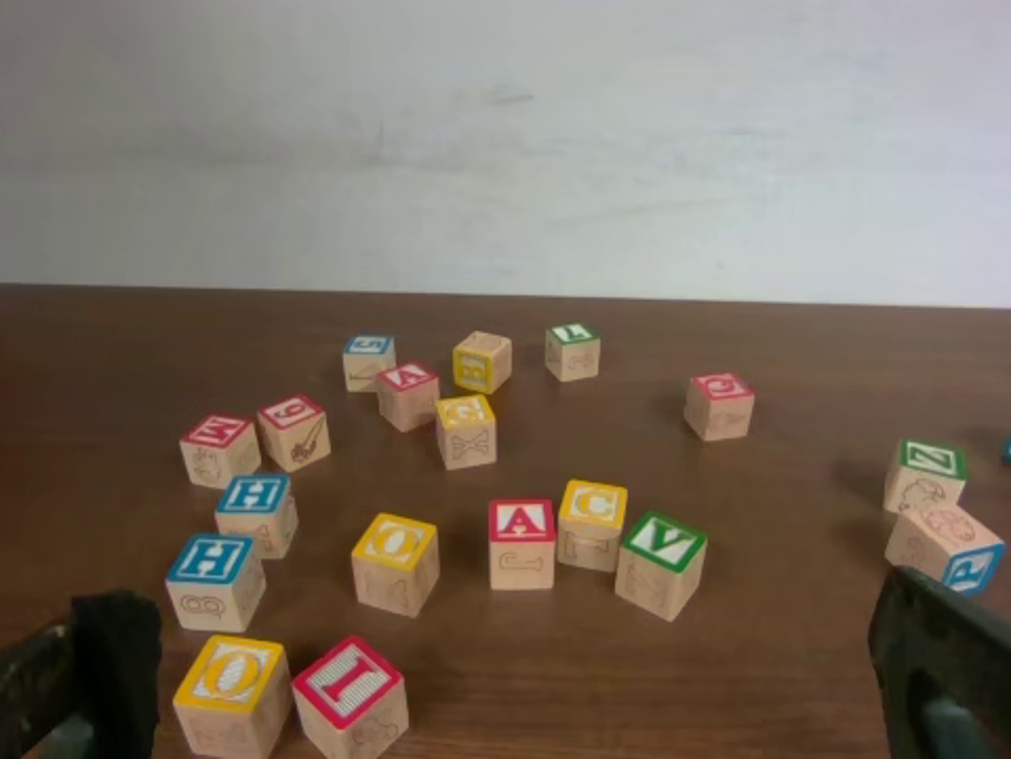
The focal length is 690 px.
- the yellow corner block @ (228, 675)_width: 0.03 m
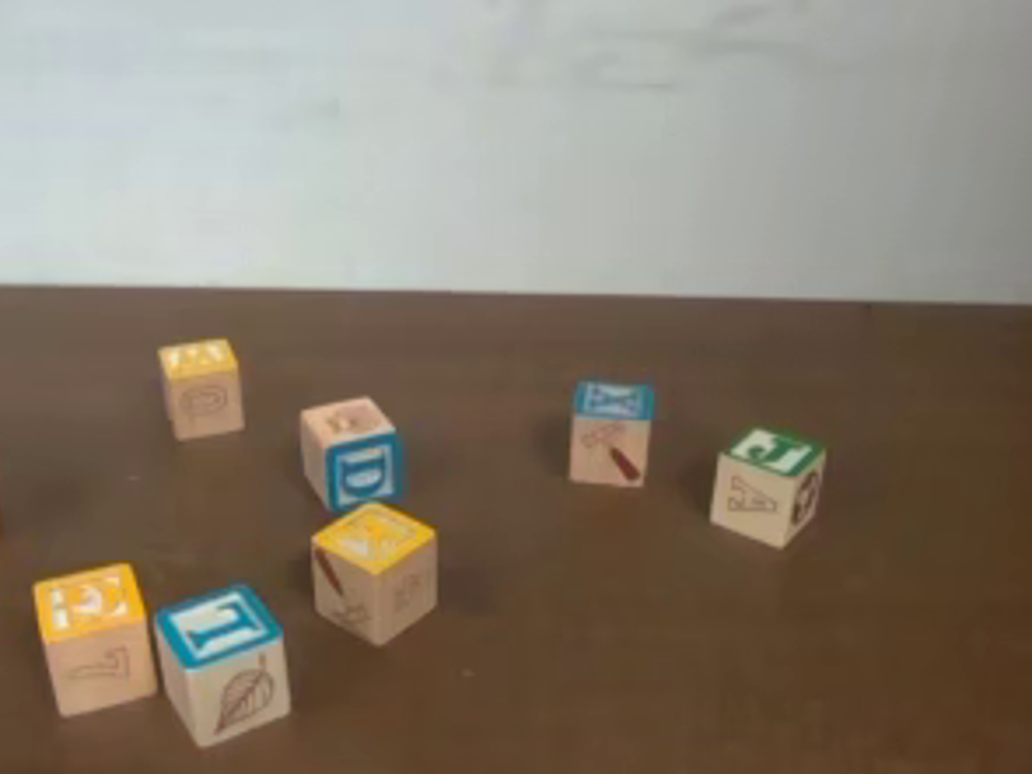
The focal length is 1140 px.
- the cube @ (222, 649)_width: 0.03 m
